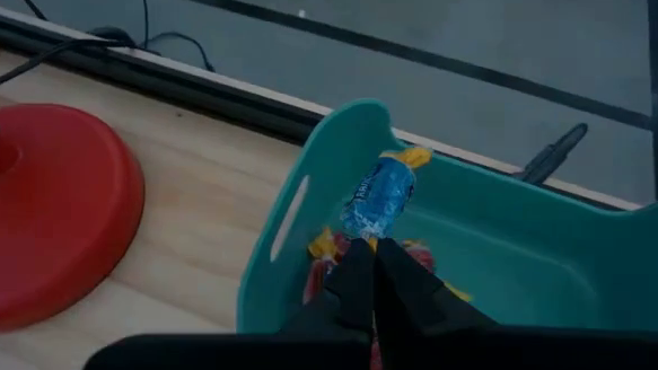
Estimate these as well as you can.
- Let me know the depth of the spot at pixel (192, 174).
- 0.26 meters
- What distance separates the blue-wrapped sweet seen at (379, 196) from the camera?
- 0.11 meters
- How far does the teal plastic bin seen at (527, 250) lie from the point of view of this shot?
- 0.23 meters
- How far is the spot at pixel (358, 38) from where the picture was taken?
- 1.48 meters
